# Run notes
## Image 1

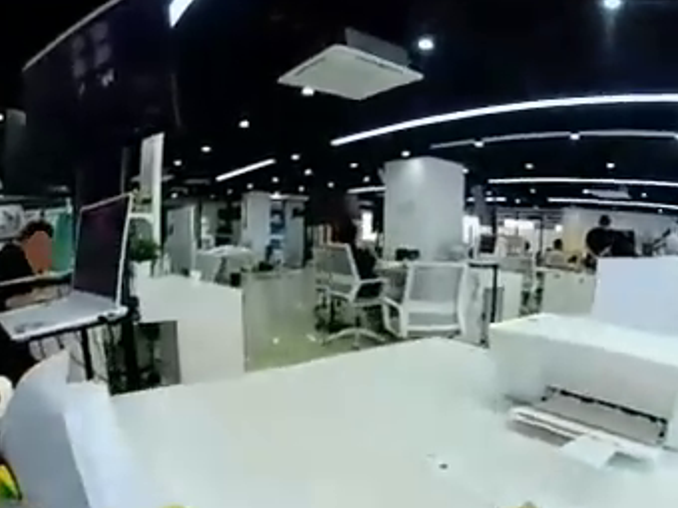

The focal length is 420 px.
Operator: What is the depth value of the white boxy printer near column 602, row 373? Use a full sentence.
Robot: Measured from the camera, the white boxy printer near column 602, row 373 is 0.56 metres away.
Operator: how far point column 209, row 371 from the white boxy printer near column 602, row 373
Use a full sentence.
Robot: The distance of point column 209, row 371 from the white boxy printer near column 602, row 373 is about 2.05 metres.
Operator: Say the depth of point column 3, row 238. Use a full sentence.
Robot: Point column 3, row 238 lies at roughly 3.85 metres from the camera.
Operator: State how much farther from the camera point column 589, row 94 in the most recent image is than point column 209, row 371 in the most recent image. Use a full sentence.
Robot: Taking point column 209, row 371 in the most recent image as the reference, point column 589, row 94 in the most recent image is farther away by 1.22 metres.
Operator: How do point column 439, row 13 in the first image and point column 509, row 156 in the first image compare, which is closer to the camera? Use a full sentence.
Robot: Of point column 439, row 13 in the first image and point column 509, row 156 in the first image, the shallower in depth is point column 439, row 13 in the first image.
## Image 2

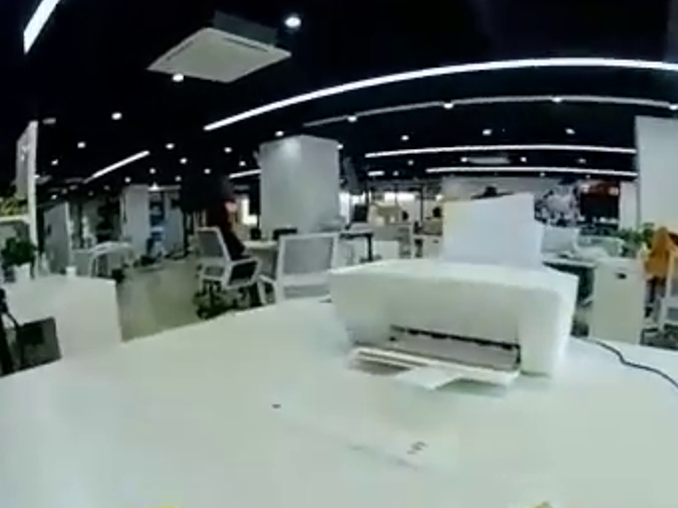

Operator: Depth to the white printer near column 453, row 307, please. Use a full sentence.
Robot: From the lens, the white printer near column 453, row 307 is about 0.66 metres away.
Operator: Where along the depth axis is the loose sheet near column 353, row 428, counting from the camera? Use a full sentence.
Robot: Along the camera's viewing axis, the loose sheet near column 353, row 428 is 0.45 metres out.
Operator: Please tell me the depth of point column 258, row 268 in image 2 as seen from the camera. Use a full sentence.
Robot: The distance from the camera to point column 258, row 268 in image 2 comes out to 3.87 metres.
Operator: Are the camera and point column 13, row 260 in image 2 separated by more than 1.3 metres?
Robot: Yep
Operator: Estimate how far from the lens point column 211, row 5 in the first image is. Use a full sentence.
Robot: Point column 211, row 5 in the first image lies at roughly 2.64 metres from the camera.
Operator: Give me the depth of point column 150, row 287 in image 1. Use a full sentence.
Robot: The range from the camera to point column 150, row 287 in image 1 is 2.62 metres.
